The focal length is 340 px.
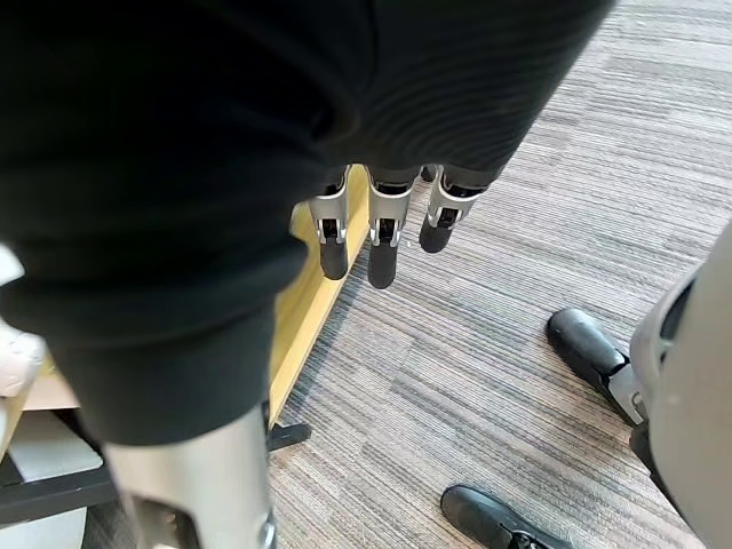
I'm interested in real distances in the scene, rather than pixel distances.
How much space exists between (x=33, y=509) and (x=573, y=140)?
77.5 cm

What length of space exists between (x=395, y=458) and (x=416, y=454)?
0.04 m

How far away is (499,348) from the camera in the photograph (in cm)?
52.6

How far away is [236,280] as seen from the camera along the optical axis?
5.3 centimetres

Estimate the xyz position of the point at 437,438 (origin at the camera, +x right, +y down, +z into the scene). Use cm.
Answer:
(12.7, 23.7, 53.9)

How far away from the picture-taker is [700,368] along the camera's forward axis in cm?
16.8

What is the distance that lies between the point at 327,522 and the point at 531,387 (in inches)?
15.93

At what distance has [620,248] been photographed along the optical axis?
1.591ft

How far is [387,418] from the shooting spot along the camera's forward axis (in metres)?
0.58

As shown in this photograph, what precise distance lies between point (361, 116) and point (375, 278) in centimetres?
13.9

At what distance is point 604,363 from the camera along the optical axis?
442mm

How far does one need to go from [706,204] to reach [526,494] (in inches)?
18.27

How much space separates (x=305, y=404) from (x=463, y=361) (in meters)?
0.30

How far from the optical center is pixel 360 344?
62.1cm

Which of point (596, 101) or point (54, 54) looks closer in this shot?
point (54, 54)

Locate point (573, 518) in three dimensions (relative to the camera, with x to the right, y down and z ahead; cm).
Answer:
(29.0, 30.9, 45.5)

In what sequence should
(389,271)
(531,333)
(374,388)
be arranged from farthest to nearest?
(374,388)
(531,333)
(389,271)

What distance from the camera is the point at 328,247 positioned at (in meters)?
0.16

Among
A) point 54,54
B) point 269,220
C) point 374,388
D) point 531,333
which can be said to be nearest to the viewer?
point 54,54

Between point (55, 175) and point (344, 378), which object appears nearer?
point (55, 175)

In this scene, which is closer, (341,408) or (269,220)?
(269,220)

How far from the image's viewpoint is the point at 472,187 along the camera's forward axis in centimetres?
11.4

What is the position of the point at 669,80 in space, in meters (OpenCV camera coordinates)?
(0.464, -0.306, 0.498)
